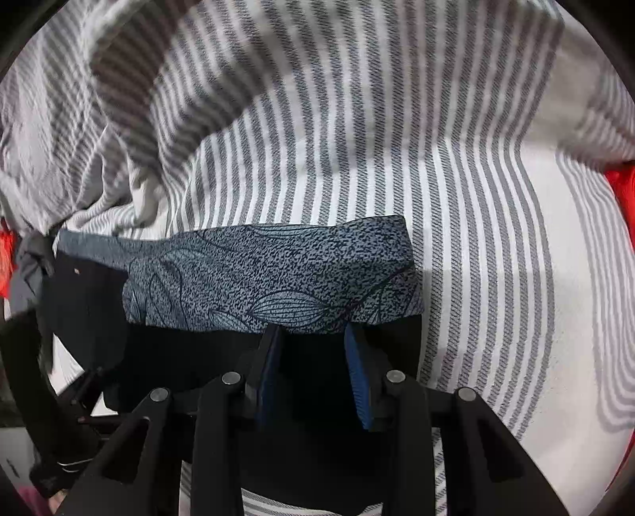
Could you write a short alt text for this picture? A black gripper reaches over a dark garment with a leaf-patterned band, lying on rumpled grey-and-white striped fabric.
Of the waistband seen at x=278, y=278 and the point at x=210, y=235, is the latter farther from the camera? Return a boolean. True
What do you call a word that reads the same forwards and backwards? It is called a palindrome, like "level".
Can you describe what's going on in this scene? A black gripper with two jaws is positioned over a piece of black clothing that has a blue-grey patterned band. The garment lies on a wrinkled white cloth with grey stripes, and bits of red show at the edges of the view.
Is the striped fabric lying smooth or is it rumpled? It is rumpled, with loose folds and creases, especially towards the top.
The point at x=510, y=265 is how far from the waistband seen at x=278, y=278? About 148 millimeters.
